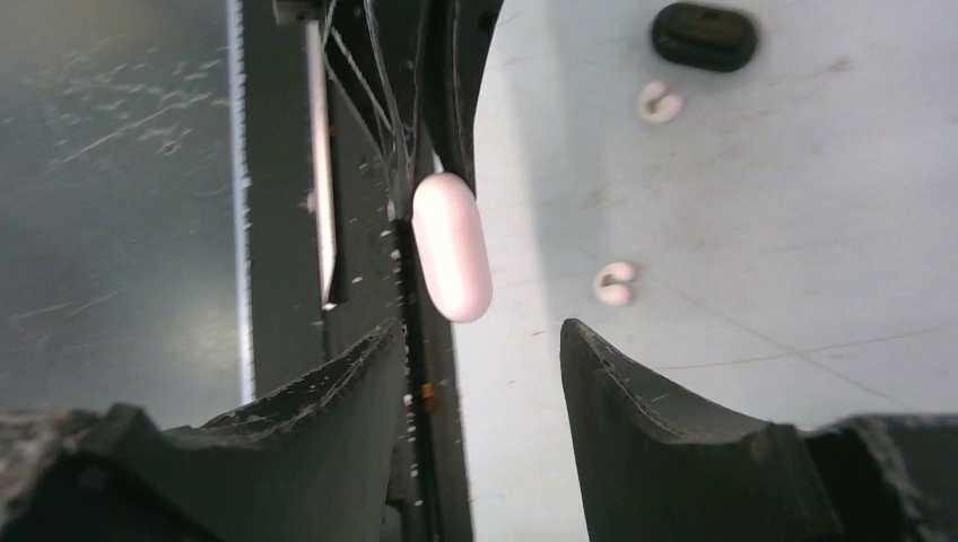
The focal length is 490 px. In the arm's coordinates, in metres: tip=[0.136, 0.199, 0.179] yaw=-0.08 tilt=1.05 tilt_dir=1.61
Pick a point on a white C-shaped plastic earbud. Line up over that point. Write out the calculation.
White C-shaped plastic earbud: at (616, 283)
Spot straight below the gripper: (540, 339)
Offset right in the picture: about 0.049 m
Offset up in the picture: about 0.034 m
Picture right, in the arm's axes = (cos(yaw), sin(yaw)) = (cos(-0.08), sin(-0.08)) = (0.997, -0.080)
Picture up, in the arm's axes = (-sin(yaw), cos(yaw)) = (0.080, 0.997)
Move = offset right * picture right + offset up * picture up = 0.049 * (0.997, -0.080) + 0.034 * (0.080, 0.997) = (0.052, 0.030) m
Goal = tip + move = (0.136, 0.199) + (0.052, 0.030) = (0.188, 0.229) m
Distance to move = sqrt(0.052^2 + 0.030^2) = 0.060 m
Lined up before the move (within 0.02 m)? 0.060 >= 0.02, so no
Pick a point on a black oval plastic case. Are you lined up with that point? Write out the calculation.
Black oval plastic case: at (703, 34)
Spot straight below the gripper: (540, 339)
Offset right in the picture: about 0.110 m
Offset up in the picture: about 0.185 m
Picture right, in the arm's axes = (cos(yaw), sin(yaw)) = (cos(-0.08), sin(-0.08)) = (0.997, -0.080)
Picture up, in the arm's axes = (-sin(yaw), cos(yaw)) = (0.080, 0.997)
Move = offset right * picture right + offset up * picture up = 0.110 * (0.997, -0.080) + 0.185 * (0.080, 0.997) = (0.124, 0.176) m
Goal = tip + move = (0.136, 0.199) + (0.124, 0.176) = (0.260, 0.375) m
Distance to move = sqrt(0.124^2 + 0.176^2) = 0.215 m
Lined up (within 0.02 m)? 0.215 >= 0.02, so no
